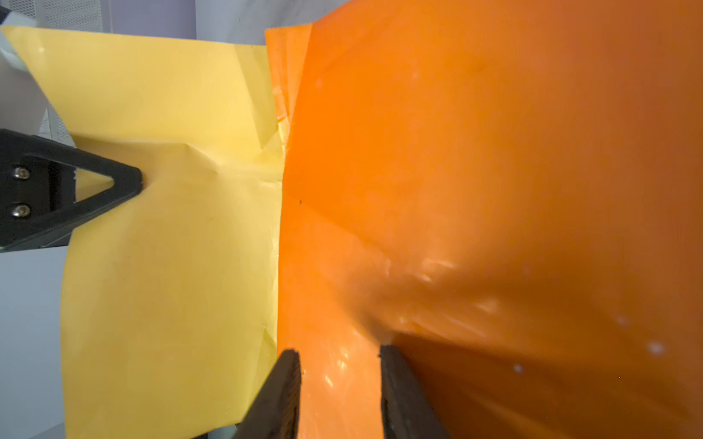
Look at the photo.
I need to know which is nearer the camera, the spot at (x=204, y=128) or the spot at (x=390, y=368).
spot at (x=390, y=368)
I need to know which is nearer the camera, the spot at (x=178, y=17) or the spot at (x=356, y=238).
spot at (x=356, y=238)
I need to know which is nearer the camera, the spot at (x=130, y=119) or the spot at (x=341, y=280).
spot at (x=341, y=280)
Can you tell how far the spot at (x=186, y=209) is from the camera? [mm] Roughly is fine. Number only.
189
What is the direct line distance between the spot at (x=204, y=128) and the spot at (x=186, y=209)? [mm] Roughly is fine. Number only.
52
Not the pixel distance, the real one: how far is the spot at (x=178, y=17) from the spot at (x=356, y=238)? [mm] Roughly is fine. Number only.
598
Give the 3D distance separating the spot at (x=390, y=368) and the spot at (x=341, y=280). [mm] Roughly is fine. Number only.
38
